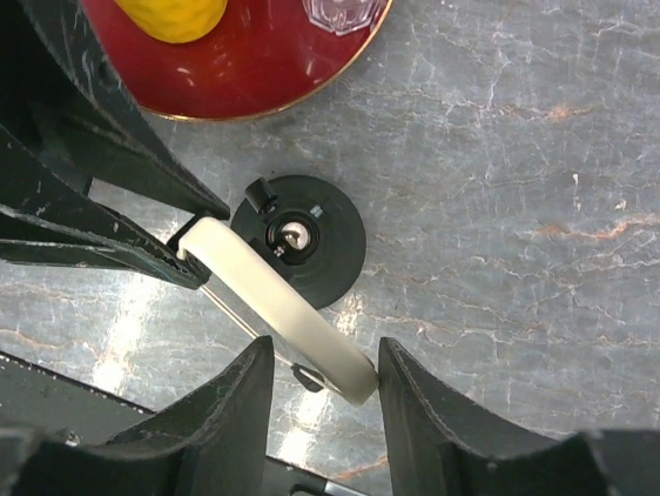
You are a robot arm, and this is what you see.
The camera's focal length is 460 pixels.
Prompt: How much do the fingers need to go left or right to get in line with the yellow cup seen at (167,20) (centimeters)? Return JSON. Use signs: + is right.
Response: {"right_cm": -11.2}

